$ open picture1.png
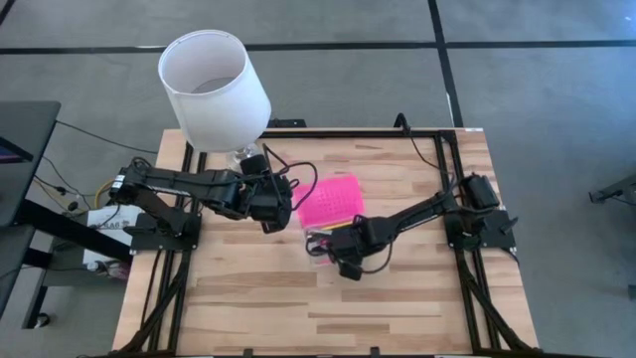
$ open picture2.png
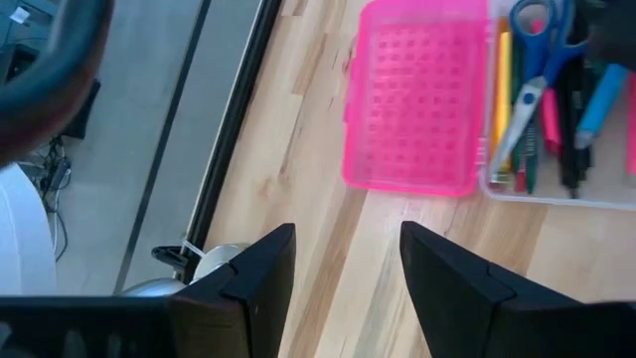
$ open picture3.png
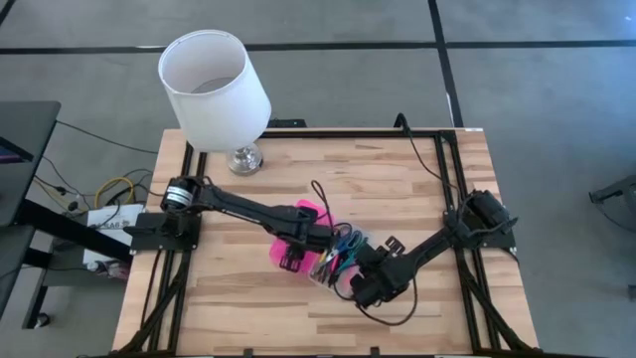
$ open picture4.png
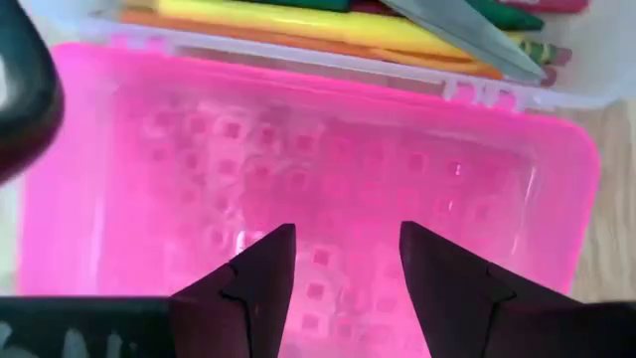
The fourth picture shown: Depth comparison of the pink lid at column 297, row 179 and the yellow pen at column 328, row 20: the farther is the pink lid.
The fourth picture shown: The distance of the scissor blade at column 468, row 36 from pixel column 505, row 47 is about 1.6 cm.
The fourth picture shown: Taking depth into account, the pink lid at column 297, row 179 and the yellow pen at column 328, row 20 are 6.9 cm apart.
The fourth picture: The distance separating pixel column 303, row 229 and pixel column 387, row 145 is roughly 5.6 cm.
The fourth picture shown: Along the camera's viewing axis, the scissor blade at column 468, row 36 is 12.4 cm out.
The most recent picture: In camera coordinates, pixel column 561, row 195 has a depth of 14.2 cm.
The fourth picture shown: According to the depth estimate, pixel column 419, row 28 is 12.6 cm from the camera.
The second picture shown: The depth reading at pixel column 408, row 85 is 36.4 cm.
